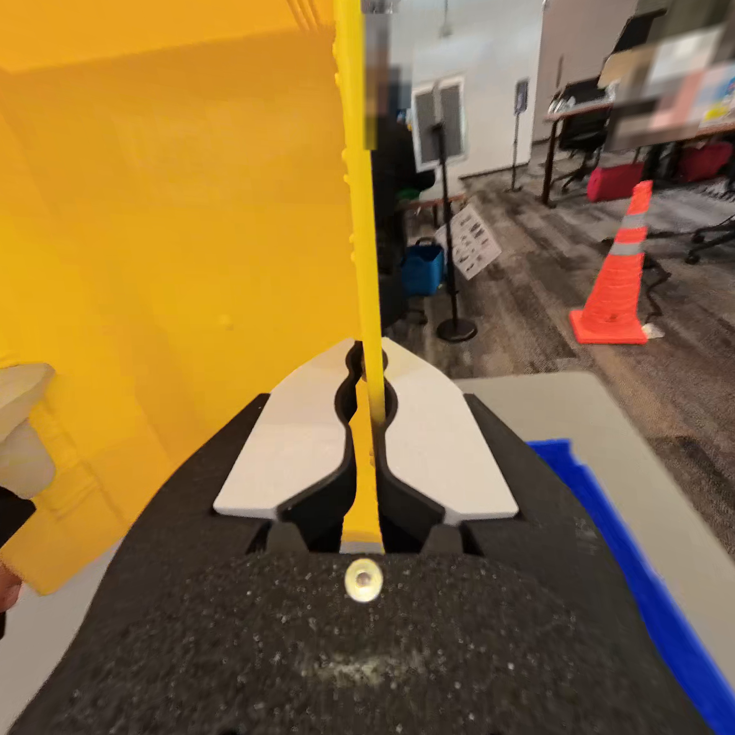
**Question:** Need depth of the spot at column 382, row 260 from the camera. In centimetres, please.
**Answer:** approximately 163.8 cm

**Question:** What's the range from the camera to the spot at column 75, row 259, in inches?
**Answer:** approximately 7.5 in

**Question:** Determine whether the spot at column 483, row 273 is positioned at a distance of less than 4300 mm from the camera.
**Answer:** yep

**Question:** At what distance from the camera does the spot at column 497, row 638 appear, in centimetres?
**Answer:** approximately 4.3 cm

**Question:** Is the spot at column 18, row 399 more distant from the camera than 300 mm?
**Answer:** nope

